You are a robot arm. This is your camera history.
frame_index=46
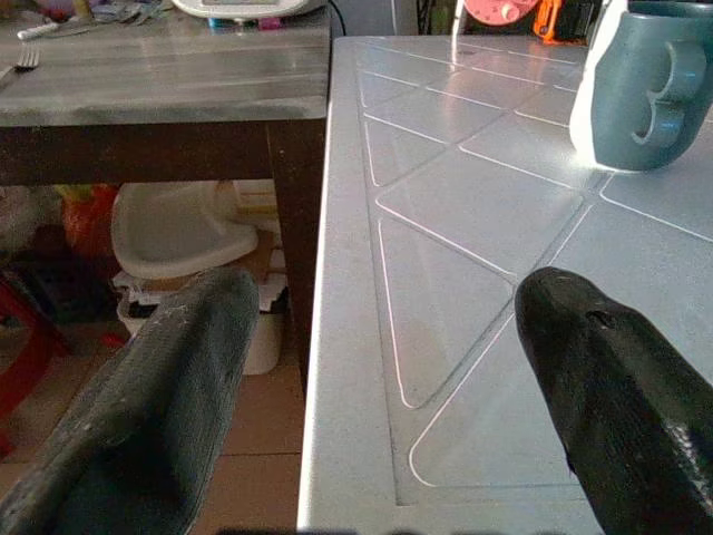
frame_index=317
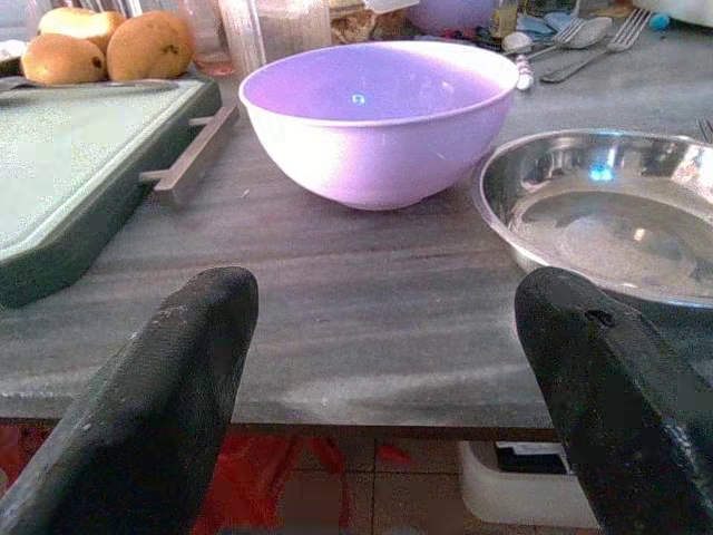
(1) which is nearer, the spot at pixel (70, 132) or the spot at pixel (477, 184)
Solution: The spot at pixel (477, 184)
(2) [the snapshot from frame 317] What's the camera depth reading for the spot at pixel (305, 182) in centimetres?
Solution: 22cm
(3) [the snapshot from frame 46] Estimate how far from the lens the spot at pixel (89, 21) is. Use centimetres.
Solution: 76cm
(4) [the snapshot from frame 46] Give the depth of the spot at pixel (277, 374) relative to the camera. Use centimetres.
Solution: 103cm
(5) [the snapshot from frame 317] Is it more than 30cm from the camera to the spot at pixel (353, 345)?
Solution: No
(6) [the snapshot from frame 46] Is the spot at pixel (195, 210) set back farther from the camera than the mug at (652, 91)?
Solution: Yes
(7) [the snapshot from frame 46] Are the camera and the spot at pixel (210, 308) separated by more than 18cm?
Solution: No
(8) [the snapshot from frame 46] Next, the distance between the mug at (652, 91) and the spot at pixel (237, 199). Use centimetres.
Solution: 89cm
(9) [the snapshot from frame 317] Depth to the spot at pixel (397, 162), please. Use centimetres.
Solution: 19cm
